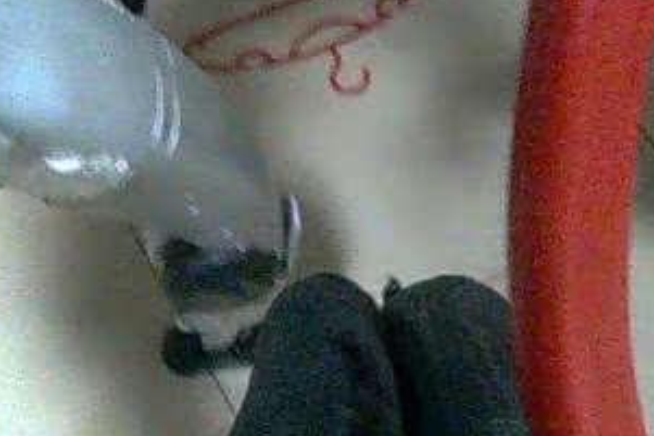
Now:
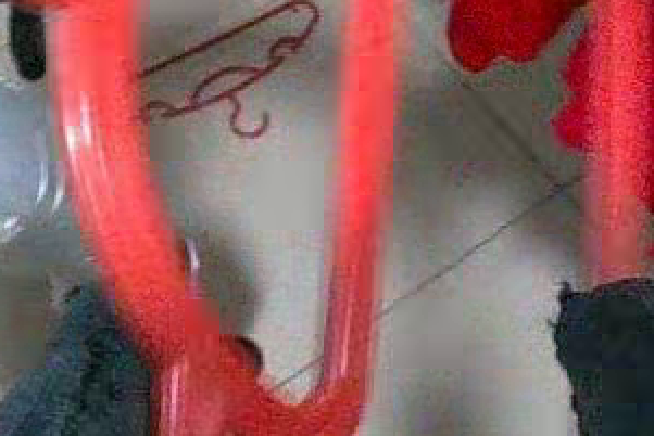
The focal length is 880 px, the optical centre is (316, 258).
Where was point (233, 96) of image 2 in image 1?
[335, 50]
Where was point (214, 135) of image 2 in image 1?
[311, 90]
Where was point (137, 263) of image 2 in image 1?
moved
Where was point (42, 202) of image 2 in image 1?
[156, 145]
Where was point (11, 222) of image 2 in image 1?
[124, 164]
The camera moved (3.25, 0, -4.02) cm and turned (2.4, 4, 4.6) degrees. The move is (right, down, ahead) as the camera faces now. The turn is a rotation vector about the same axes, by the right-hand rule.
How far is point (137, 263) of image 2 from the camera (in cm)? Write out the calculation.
In image 1: it moved, so can't triangulate
Depth ≈ 7.2 cm
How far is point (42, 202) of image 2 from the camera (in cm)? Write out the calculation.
In image 1: (156, 145)
Lens distortion: small
With the camera's turn undone = (156, 145) rotated by (-2.4, -4, -4.6) degrees = (85, 197)
Disparity in x = 85 - 42 = 43 px
Pixels from centre = 85 - 316 = -231 px
Depth = (focal length * move right - pixels from centre * move ahead) / disparity = (880 * 3.25 - (-231) * (-4.02)) / 43 = (2860 - 928.62) / 43 = 1931.38 / 43 = 44.9 cm
